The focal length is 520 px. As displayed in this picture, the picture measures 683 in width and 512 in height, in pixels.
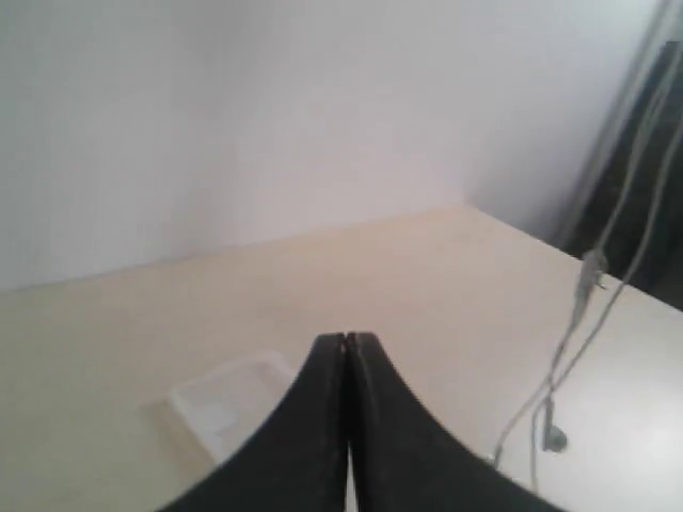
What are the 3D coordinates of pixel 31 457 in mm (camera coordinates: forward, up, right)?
(401, -170, -233)

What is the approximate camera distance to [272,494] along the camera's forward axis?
6.1 cm

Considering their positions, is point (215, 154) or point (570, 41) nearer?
point (215, 154)

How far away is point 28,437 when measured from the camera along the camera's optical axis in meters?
0.416

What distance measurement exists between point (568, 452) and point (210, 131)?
521 mm

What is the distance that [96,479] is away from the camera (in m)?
0.395

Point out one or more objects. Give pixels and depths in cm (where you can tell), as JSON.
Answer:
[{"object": "case", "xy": [229, 396], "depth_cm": 49.7}, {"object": "cable", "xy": [582, 309]}]

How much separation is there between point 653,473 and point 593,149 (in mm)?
1138

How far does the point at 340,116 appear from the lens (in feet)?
2.533

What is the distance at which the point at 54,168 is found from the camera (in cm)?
54.0

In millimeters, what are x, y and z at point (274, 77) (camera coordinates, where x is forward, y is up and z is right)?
(662, 195, -82)

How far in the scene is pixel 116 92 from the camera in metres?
0.545

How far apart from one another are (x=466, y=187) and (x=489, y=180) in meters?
0.082

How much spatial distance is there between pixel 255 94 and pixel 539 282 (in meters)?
0.541

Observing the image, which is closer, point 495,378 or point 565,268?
point 495,378

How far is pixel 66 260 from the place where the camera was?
0.597 m

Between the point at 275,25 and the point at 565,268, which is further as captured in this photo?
the point at 565,268

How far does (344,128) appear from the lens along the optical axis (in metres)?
0.788
